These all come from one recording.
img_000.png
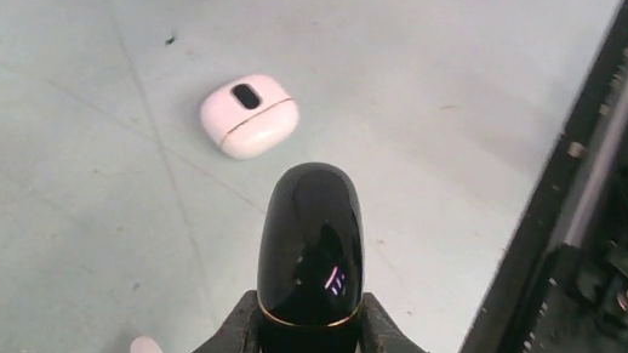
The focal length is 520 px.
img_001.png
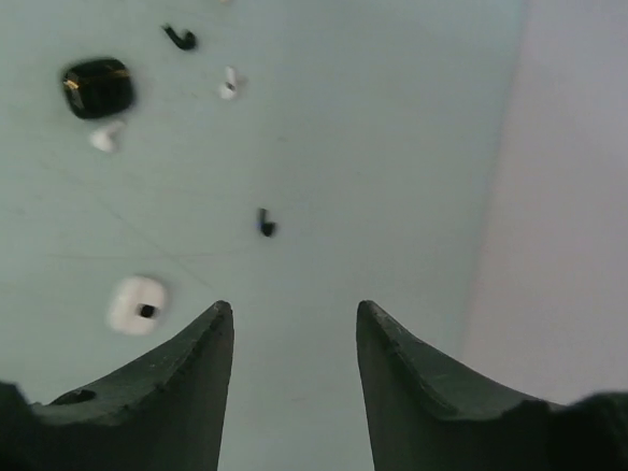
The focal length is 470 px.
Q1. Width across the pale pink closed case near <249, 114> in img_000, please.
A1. Approximately 53 mm.

